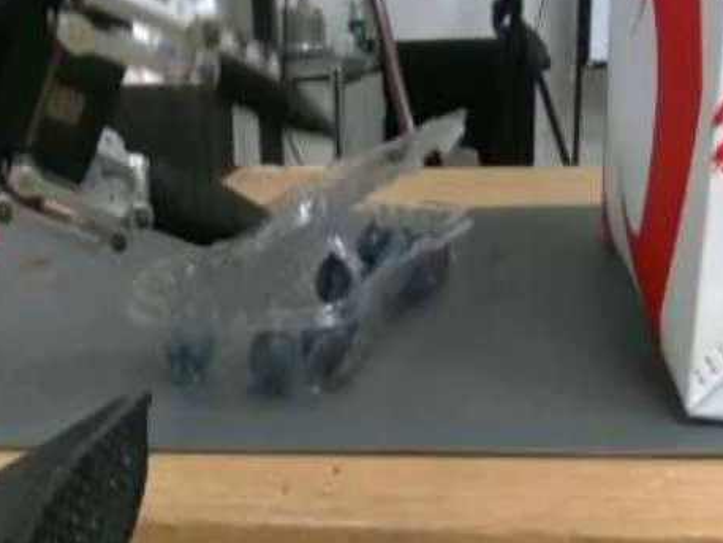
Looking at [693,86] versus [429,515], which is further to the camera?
[693,86]

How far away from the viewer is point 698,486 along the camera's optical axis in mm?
225

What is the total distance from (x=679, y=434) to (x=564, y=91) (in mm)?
2431

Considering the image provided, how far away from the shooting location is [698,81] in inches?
10.29

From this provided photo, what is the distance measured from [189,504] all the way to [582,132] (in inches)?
102.88

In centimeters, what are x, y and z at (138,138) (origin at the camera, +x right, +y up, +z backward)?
(-22.2, 9.6, -79.6)

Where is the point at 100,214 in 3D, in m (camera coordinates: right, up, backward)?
(-0.099, 0.015, -0.299)

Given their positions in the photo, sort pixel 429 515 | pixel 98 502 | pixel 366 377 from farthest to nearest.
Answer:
pixel 366 377, pixel 429 515, pixel 98 502

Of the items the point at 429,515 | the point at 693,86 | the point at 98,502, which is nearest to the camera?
the point at 98,502

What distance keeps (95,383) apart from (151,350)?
0.036 meters

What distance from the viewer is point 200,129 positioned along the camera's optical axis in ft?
2.604

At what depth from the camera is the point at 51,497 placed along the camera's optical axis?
9.1cm

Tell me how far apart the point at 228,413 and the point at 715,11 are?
7.81 inches

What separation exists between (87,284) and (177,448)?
226mm

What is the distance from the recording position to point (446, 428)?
0.270 meters

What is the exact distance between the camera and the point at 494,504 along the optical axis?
0.225 m

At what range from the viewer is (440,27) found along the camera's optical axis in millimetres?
2723

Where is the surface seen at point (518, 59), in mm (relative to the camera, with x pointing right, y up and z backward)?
(427, 426, -2134)

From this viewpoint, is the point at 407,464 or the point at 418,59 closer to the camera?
the point at 407,464

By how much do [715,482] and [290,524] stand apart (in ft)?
0.428

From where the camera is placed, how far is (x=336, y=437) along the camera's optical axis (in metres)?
0.270

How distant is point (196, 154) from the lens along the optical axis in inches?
31.42

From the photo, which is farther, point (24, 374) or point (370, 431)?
point (24, 374)
